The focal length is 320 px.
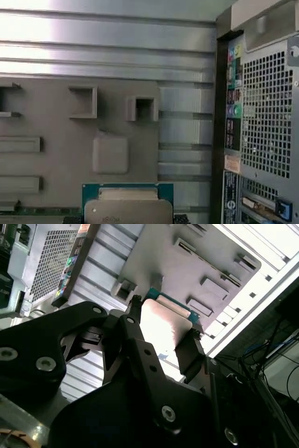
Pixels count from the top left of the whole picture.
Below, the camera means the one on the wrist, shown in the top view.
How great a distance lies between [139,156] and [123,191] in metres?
0.237

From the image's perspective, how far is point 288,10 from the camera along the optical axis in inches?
11.24

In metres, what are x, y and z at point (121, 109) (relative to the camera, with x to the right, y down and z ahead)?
(-0.035, -0.004, 0.391)

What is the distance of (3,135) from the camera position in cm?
36.2

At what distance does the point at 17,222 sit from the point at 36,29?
0.238 metres

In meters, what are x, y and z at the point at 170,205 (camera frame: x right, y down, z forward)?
(0.010, 0.045, 0.155)

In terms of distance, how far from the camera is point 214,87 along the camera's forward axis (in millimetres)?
419

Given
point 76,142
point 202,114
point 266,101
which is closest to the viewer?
point 266,101

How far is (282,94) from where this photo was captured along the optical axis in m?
0.297

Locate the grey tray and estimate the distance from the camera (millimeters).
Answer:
(39, 174), 370 millimeters

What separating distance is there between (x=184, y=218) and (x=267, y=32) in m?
0.233

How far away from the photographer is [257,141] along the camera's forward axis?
33.4 cm

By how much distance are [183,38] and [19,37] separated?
0.207 meters

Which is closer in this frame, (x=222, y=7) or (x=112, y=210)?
(x=112, y=210)

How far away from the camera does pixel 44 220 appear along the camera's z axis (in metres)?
0.371

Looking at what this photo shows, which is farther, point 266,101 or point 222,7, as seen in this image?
point 222,7

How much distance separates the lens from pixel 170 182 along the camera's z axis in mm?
407

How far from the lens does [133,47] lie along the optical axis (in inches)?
15.78
